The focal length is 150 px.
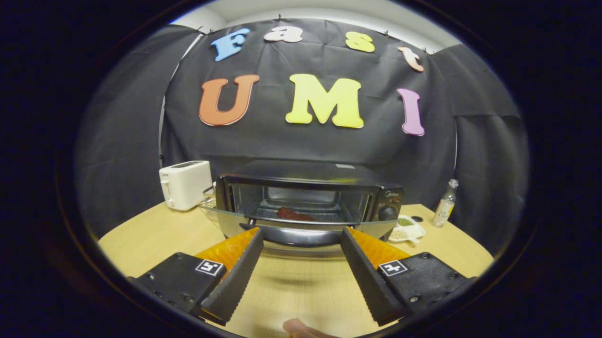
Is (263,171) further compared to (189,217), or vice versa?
(189,217)

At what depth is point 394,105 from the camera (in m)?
0.588

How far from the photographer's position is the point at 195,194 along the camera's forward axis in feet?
1.469

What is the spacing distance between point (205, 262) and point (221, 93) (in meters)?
0.789

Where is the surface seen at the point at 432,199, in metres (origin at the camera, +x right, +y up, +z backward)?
(0.792, -0.210, -0.647)

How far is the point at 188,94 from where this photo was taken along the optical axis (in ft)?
1.827

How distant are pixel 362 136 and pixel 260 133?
440mm

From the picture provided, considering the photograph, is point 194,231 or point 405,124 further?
point 405,124

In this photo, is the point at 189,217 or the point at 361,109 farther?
the point at 361,109

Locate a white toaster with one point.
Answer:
[184, 184]

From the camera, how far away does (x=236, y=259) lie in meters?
0.083

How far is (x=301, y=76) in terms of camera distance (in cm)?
59.6

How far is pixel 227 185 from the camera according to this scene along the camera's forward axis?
0.799 feet

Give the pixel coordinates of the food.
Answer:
(295, 214)

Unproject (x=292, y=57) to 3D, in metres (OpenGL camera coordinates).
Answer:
(-0.048, 0.667, -0.579)

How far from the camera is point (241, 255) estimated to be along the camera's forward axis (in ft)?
0.294

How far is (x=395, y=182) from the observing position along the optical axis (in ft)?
2.106

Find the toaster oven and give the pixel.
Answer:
(307, 199)

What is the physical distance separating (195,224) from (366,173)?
1.631 feet

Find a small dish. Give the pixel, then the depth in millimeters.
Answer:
(407,228), 346 millimeters

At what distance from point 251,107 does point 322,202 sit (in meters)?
0.540
